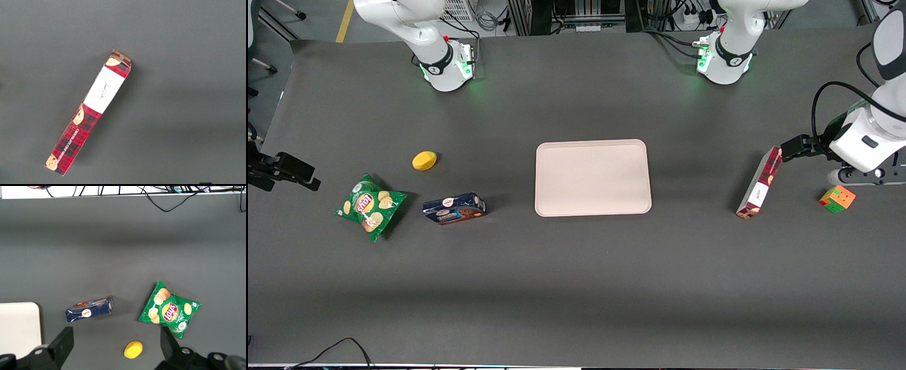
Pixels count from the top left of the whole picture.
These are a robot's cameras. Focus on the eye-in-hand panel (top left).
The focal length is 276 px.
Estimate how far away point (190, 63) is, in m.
0.524
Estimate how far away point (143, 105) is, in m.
0.545
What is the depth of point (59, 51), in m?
0.518
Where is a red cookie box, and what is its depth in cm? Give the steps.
Location: (88, 113)
Edges: (79, 107), (99, 119)
Apparent span = sqrt((99 - 79)^2 + (119 - 107)^2) = 23 px
Actual span: about 3.9 cm
Depth = focal length * actual span / apparent span = 276 * 3.9 / 23 = 46.8 cm
